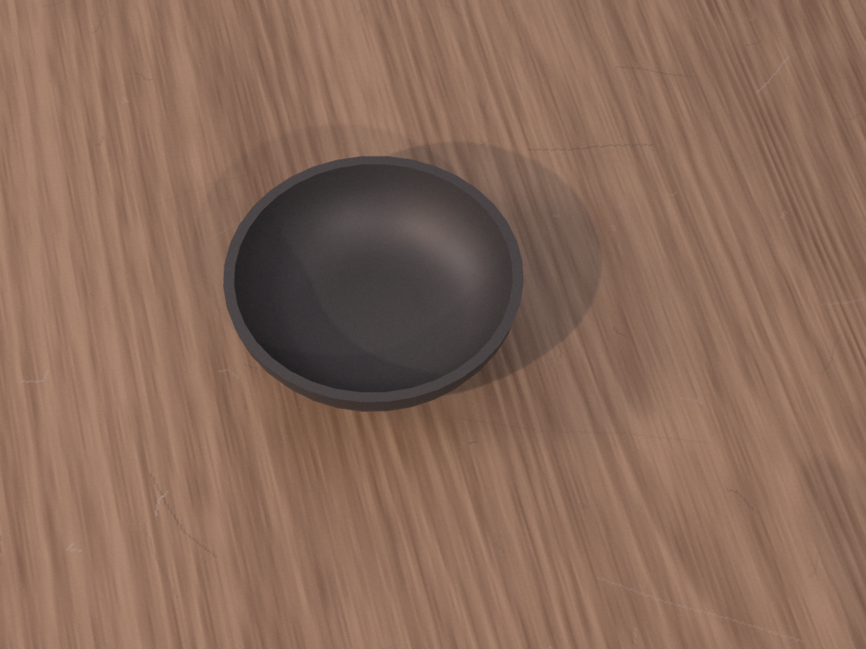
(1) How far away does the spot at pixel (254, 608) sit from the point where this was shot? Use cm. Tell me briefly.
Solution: Approximately 53.7 cm.
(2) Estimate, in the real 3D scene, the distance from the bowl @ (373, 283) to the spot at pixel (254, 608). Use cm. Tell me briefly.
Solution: Approximately 10.5 cm.
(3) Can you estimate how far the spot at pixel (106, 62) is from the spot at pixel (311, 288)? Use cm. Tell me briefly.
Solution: Estimated: 11.1 cm.
